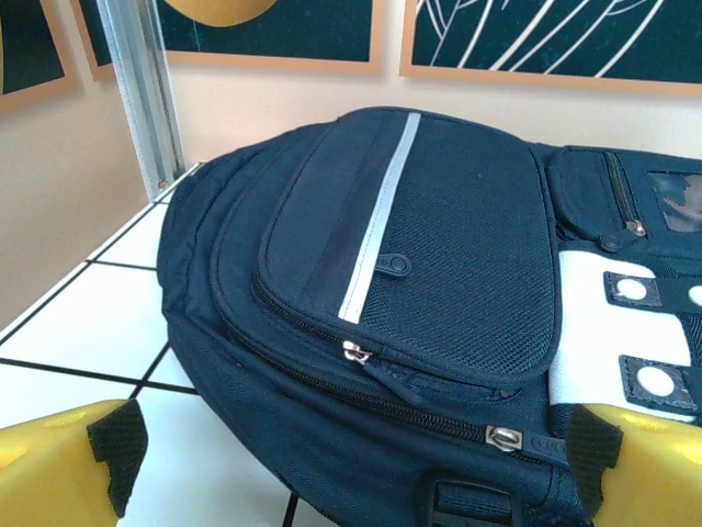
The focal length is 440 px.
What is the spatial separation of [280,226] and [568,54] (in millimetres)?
340

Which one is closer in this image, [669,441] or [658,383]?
[669,441]

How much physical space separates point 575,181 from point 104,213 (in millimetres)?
416

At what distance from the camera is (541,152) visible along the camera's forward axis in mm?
347

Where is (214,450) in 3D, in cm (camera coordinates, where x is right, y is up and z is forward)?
(-6.5, -8.9, 20.9)

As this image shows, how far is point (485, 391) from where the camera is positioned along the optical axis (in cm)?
17.9

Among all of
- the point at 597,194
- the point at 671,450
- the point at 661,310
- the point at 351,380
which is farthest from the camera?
the point at 597,194

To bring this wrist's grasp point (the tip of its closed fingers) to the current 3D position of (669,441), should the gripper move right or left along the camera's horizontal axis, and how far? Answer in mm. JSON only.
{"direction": "right", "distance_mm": 52}

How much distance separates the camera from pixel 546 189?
0.976 feet

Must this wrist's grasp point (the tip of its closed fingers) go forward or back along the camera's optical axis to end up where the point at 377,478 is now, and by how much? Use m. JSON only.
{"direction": "forward", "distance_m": 0.081}

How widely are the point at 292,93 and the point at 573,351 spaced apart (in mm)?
376

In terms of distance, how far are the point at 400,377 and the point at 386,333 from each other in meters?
0.020

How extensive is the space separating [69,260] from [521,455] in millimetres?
390

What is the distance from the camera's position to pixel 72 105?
37.6 centimetres

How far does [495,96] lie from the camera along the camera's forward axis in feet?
1.407

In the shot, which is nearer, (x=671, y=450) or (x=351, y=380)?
(x=671, y=450)

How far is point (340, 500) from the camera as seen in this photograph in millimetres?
176

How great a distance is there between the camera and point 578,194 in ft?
0.987

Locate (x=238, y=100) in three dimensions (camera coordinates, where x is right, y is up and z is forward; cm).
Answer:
(-11.9, 17.9, 46.8)

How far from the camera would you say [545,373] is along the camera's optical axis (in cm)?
20.1

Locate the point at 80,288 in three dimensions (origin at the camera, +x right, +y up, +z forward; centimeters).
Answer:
(-19.1, -1.6, 30.6)

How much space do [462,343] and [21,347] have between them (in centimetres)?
25.7

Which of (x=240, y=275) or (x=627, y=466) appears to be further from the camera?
(x=240, y=275)

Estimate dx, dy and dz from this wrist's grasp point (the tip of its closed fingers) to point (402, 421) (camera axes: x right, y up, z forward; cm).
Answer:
(2.0, -2.8, 8.0)

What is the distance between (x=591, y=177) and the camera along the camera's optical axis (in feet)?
1.039

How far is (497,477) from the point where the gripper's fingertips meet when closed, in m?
0.099

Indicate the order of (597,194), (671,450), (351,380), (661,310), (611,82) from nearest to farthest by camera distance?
(671,450)
(351,380)
(661,310)
(597,194)
(611,82)
